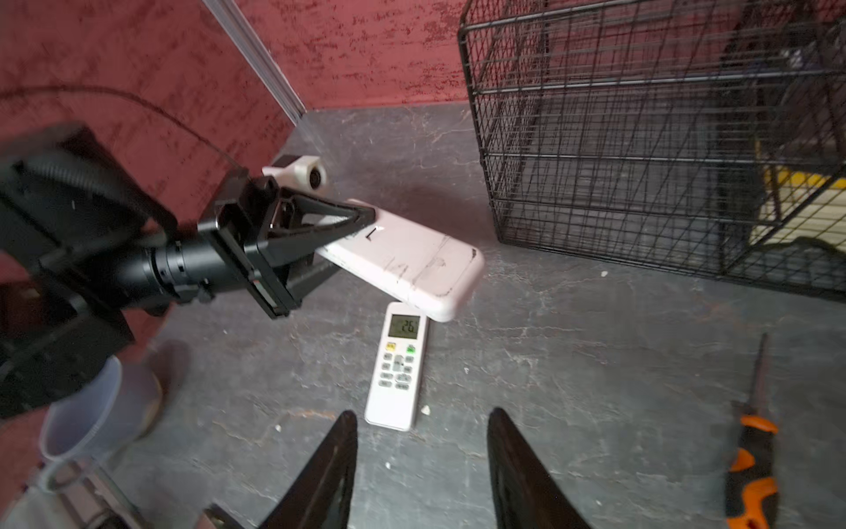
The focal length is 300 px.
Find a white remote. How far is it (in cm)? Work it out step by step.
Position in the image: (398, 371)
Edges: (375, 361), (421, 370)
Size in pixels = √((421 − 375)² + (370 − 361)²) = 47 px
Physical size ≈ 5.6 cm
Depth = focal length × physical size ÷ size in pixels = 300 × 5.6 ÷ 47 = 35.7 cm
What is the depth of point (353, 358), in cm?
38.0
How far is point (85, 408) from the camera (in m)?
0.411
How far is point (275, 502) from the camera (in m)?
0.329
